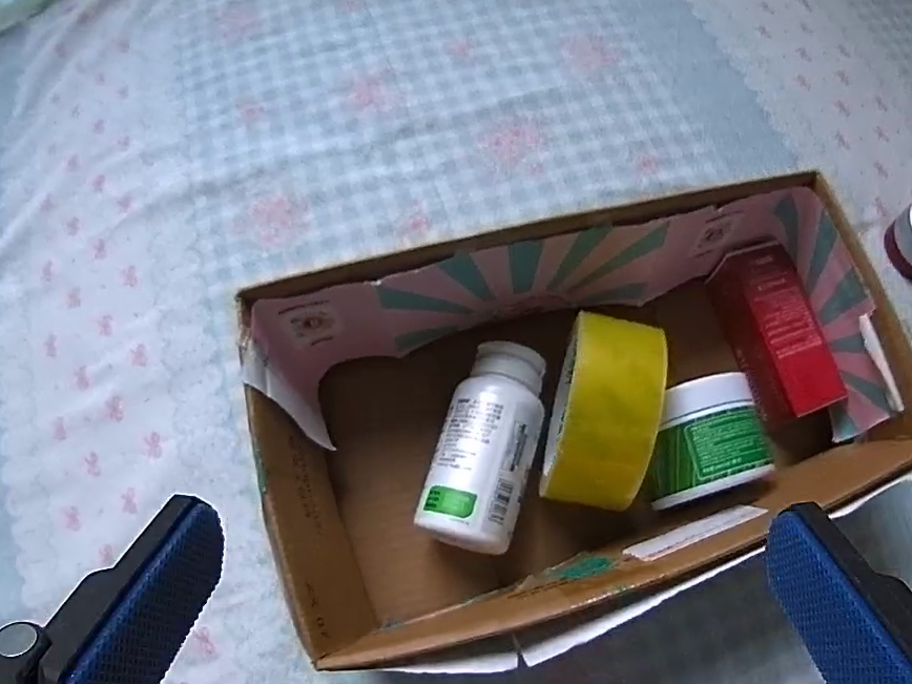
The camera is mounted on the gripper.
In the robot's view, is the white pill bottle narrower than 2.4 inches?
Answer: Yes.
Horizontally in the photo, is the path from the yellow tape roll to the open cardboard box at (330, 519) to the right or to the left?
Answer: Left.
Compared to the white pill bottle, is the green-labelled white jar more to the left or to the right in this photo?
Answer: Right.
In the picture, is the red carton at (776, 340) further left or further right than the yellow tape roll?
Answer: Right.
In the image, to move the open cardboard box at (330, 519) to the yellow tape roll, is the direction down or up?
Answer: Up.
